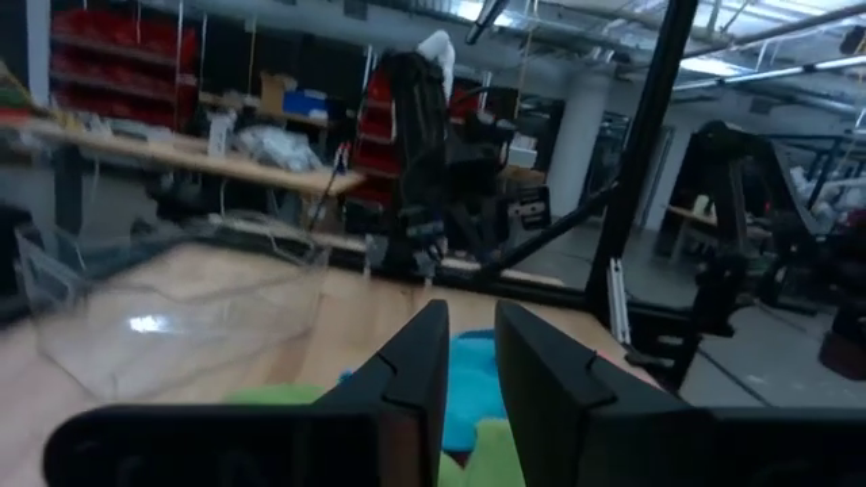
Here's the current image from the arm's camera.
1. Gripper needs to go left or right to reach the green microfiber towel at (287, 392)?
Left.
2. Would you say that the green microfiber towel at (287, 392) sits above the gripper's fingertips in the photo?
Nope.
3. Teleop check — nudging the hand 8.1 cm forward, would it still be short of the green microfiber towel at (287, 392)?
Yep.
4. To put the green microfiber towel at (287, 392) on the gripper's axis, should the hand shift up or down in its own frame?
Down.
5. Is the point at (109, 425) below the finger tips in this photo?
Yep.
